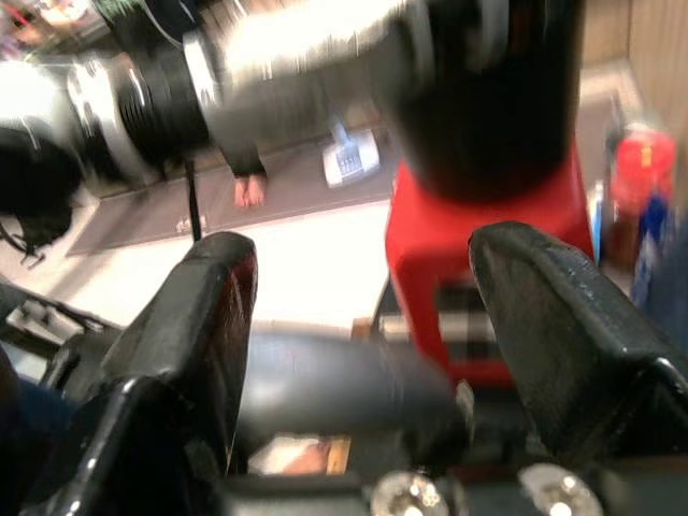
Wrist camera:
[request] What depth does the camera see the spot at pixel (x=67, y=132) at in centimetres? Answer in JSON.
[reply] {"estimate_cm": 21.2}
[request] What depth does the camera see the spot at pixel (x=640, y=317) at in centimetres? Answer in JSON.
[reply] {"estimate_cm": 6.4}
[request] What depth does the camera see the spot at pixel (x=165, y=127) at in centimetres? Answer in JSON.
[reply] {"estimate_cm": 22.3}
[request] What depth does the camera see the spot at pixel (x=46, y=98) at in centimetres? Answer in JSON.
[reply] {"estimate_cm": 20.6}
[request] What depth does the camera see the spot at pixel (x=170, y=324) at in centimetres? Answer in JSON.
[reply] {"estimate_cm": 6.2}
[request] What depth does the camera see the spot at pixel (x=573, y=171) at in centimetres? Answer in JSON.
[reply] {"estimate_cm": 51.1}
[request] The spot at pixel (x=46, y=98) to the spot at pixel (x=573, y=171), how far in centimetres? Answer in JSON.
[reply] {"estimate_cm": 51.2}
